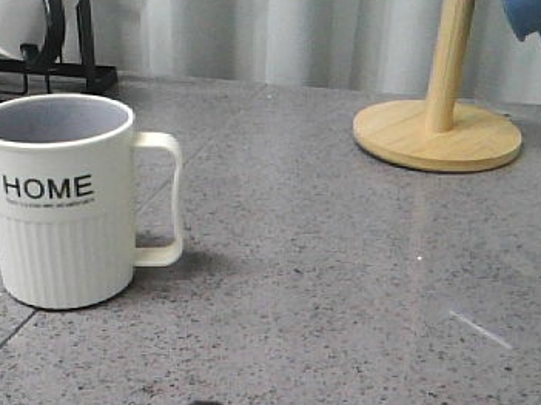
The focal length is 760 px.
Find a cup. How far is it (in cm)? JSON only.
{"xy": [57, 151], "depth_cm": 35.7}
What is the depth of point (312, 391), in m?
0.347
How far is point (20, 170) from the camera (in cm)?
36.4
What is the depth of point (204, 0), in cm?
78.4
